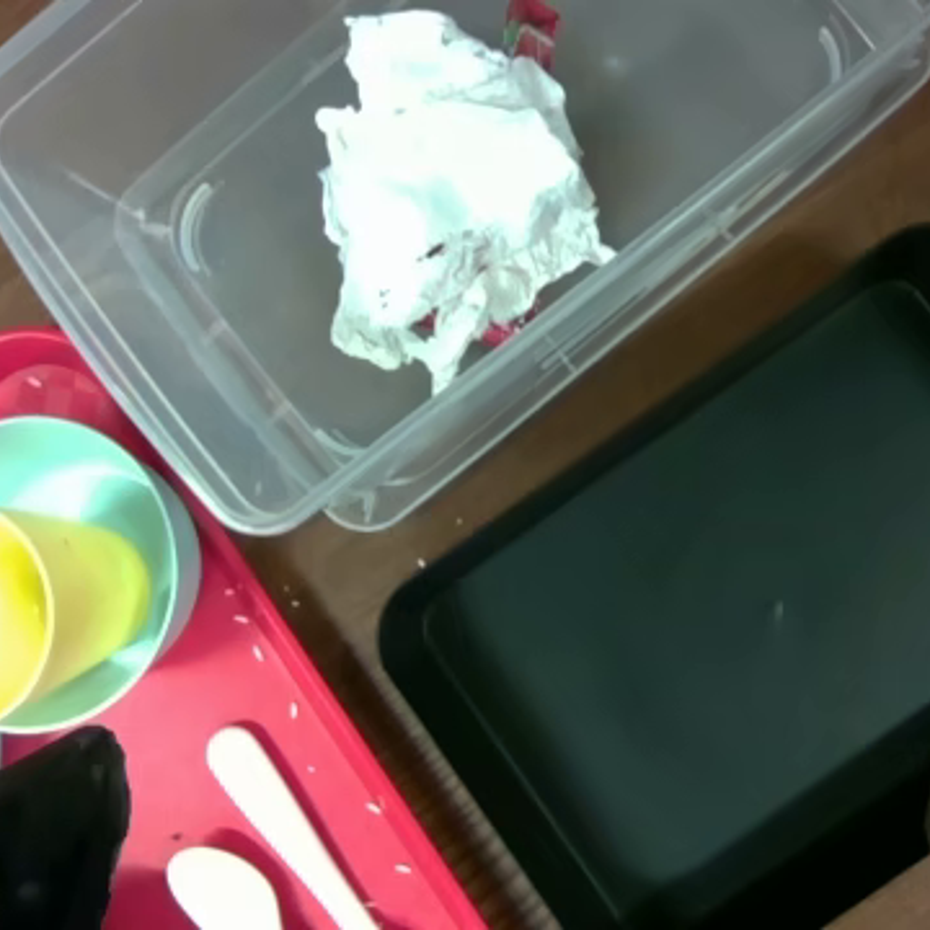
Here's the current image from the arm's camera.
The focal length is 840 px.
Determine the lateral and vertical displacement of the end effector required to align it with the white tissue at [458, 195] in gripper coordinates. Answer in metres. 0.028 m to the left, 0.032 m up
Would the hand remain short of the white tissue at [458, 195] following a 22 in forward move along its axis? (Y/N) N
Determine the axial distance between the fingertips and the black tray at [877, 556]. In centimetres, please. 22.2 cm
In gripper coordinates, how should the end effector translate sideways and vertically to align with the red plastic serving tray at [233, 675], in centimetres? 12.6 cm to the left, 15.9 cm down
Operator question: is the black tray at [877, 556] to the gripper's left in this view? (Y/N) N
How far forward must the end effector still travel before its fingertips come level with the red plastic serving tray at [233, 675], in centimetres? 21.3 cm
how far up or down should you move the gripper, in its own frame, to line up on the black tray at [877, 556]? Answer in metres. 0.105 m down
